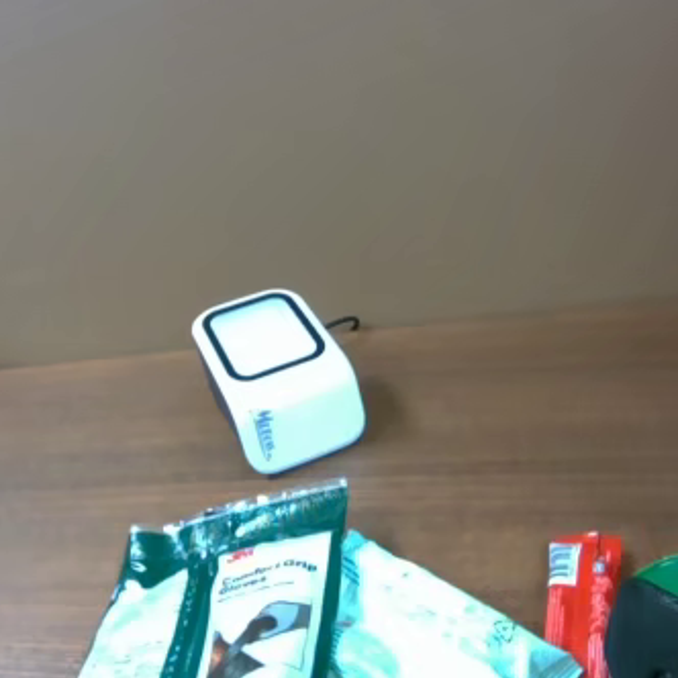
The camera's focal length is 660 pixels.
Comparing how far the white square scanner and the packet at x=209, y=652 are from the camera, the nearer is the packet.
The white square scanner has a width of 9.2 cm.
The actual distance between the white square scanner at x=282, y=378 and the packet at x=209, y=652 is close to 19.4 cm.
